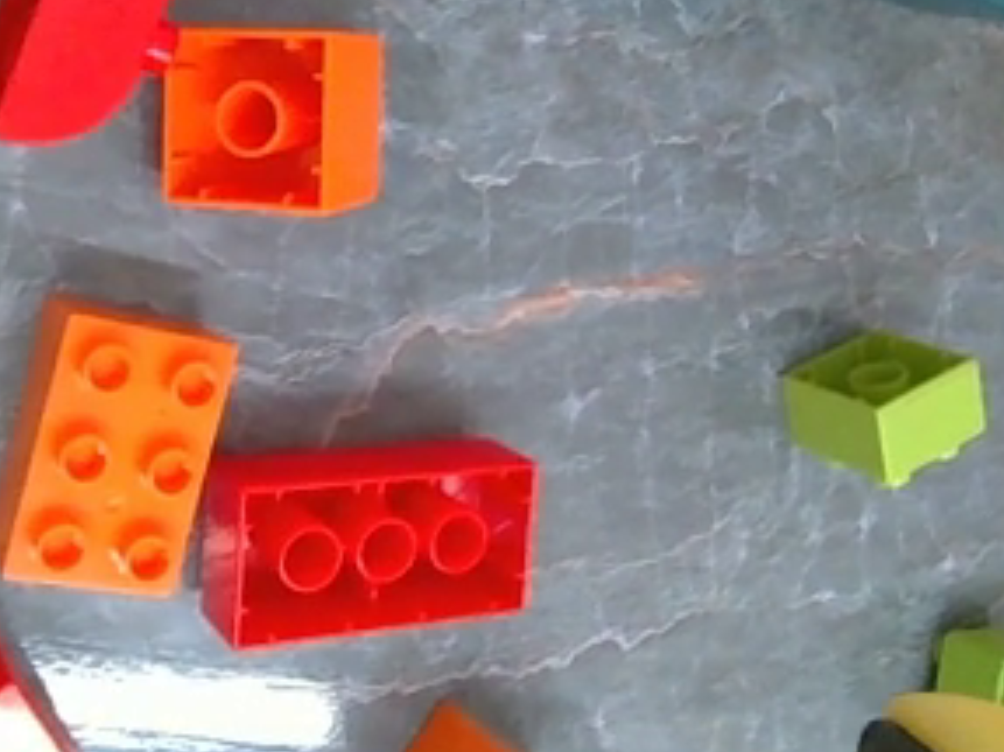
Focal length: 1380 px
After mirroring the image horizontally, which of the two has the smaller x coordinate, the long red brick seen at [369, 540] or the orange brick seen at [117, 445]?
The long red brick.
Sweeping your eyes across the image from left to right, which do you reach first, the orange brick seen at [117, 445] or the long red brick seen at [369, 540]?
The orange brick.
